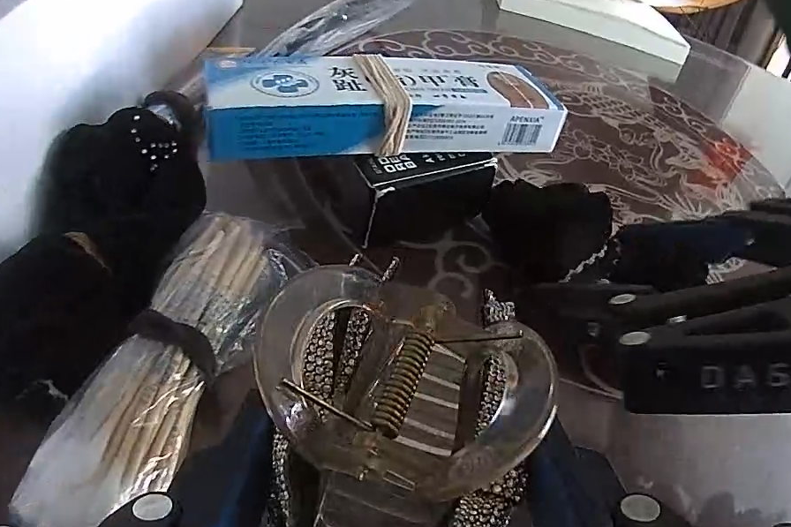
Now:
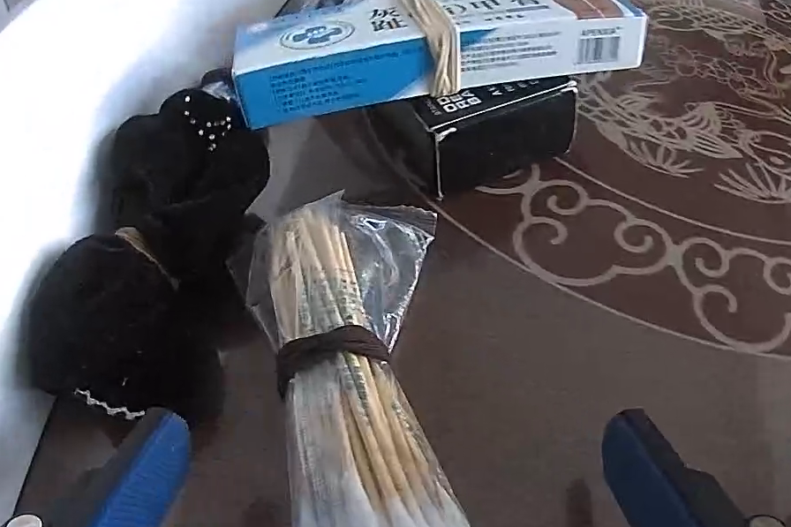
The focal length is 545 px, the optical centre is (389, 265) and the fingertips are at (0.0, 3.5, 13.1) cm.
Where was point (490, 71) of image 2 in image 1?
[428, 141]
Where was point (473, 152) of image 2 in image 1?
[401, 209]
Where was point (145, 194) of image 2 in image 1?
[97, 202]
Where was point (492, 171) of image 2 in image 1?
[413, 228]
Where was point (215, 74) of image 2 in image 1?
[160, 96]
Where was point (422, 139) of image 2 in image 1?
[358, 192]
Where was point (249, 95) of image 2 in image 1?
[217, 131]
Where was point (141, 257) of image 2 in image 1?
[95, 262]
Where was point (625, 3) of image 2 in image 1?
[550, 95]
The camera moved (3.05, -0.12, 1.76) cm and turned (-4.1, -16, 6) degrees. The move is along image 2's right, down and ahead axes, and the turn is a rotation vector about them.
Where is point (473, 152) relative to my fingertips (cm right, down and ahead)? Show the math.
In image 1: (401, 209)
Lens distortion: small
Corrected for the turn = (401, 209) rotated by (4.1, 16, -6) degrees = (551, 156)
Shift in x = 551 - 473 = 78 px
Pixels from centre = 551 - 389 = 162 px
Depth = (focal length * move right - pixels from centre * move ahead) / shift = (545 * 3.05 - 162 * 1.76) / 78 = (1662.25 - 285.12) / 78 = 1377.13 / 78 = 17.7 cm
Right of the camera = (x - centre x) * depth / focal length = (473 - 389) * 17.7 / 545 = 2.7 cm
Down from the camera = (y - centre y) * depth / focal length = (152 - 265) * 17.7 / 545 = -3.7 cm
From the fingertips = (right, down, depth) - fingertips = (2.7, -3.7, 17.7) - (0.0, 3.5, 13.1) = (2.7, -7.2, 4.6) cm
Would the fingertips close on that exact spot? no
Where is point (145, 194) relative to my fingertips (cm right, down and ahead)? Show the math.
In image 1: (97, 202)
Lens distortion: large, but it mostly cancels out here
Corrected for the turn = (97, 202) rotated by (4.1, 16, -6) degrees = (263, 191)
Shift in x = 263 - 145 = 118 px
Pixels from centre = 263 - 389 = -126 px
Depth = (focal length * move right - pixels from centre * move ahead) / shift = (545 * 3.05 - (-126) * 1.76) / 118 = (1662.25 - (-221.76)) / 118 = 1884.01 / 118 = 16.0 cm
Right of the camera ~ -7.7 cm
Down from the camera ~ -2.2 cm
From the fingertips = (right, down, depth) - fingertips = (-7.7, -2.2, 16.0) - (0.0, 3.5, 13.1) = (-7.7, -5.7, 2.9) cm
Would the fingertips close on that exact spot? no
